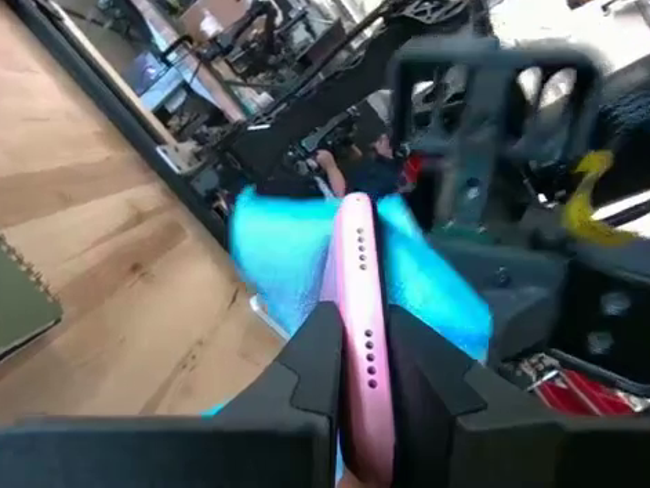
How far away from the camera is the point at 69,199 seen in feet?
1.488

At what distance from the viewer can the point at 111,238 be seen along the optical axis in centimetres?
47.2

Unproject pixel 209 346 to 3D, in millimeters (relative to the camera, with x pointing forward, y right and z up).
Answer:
(499, -131, -115)

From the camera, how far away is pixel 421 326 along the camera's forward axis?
9.1cm

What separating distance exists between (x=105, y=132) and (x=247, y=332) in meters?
0.349

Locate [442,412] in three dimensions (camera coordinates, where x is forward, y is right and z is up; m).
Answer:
(0.063, 0.017, -0.024)

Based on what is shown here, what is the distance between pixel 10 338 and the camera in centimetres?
25.3

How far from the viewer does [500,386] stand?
66mm

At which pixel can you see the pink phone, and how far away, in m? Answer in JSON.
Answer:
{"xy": [363, 326], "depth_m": 0.090}

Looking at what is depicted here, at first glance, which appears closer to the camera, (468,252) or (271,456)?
(271,456)

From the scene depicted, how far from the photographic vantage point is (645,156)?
7.05 inches

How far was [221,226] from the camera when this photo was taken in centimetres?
70.0

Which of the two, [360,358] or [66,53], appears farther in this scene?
[66,53]

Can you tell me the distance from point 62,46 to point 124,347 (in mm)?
492

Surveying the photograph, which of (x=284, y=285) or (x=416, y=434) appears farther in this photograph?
(x=284, y=285)

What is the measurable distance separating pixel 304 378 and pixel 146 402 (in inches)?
13.43

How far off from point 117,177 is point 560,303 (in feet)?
1.813

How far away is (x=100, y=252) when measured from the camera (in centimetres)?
43.9
